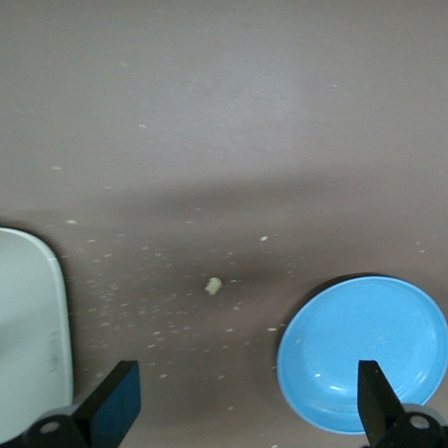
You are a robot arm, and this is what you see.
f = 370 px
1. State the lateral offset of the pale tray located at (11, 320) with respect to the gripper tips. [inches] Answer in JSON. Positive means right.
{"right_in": -7.8}
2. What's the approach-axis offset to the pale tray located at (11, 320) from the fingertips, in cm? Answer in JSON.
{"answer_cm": 12.7}
